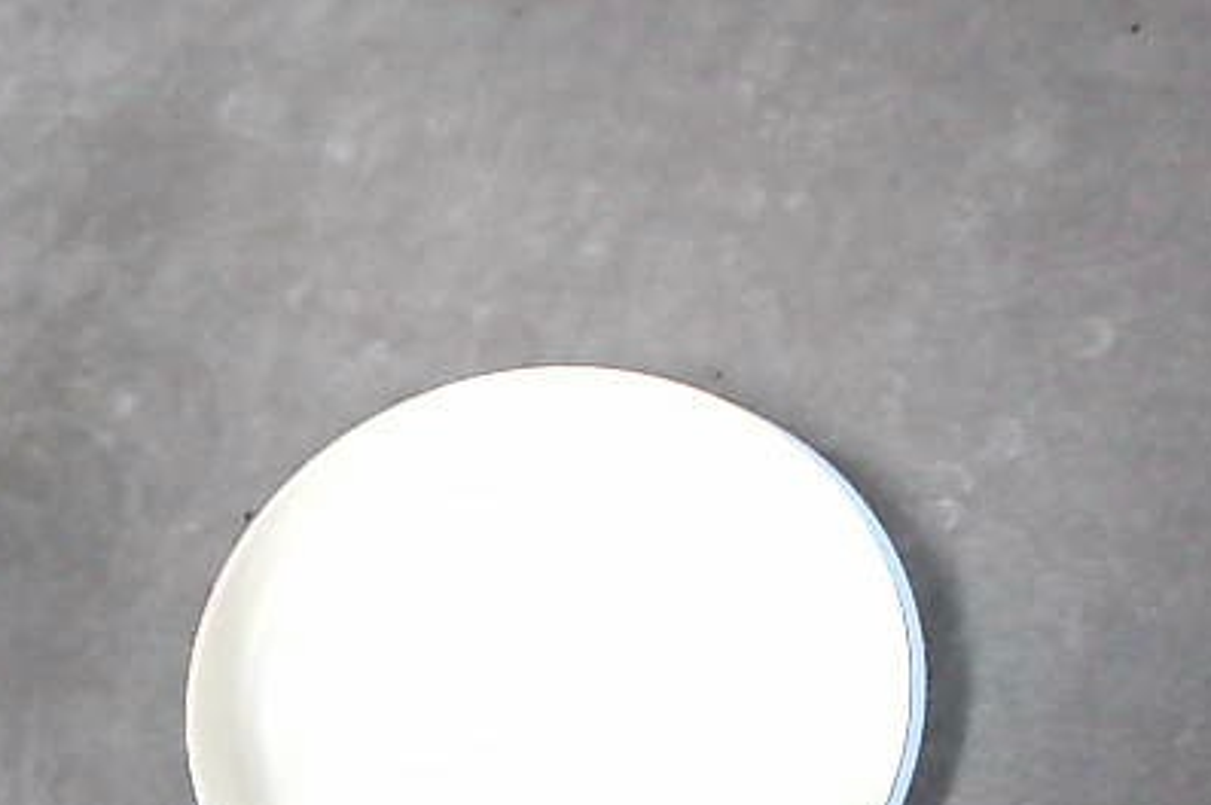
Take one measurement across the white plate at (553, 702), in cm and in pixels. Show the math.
Actual size ≈ 21.3 cm
Opposite edges: (201, 614), (911, 791)
Size in pixels = √((911 - 201)² + (791 - 614)²) = 732 px
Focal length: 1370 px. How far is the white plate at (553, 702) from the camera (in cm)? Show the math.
Distance from the camera = focal length × actual size / size in pixels = 1370 × 21.3 / 732 = 39.9 cm
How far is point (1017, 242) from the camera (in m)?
0.436
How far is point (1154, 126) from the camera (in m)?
0.440
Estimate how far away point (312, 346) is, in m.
0.508
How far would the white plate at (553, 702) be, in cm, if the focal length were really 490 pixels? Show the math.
Distance from the camera = focal length × actual size / size in pixels = 490 × 21.3 / 732 = 14.3 cm
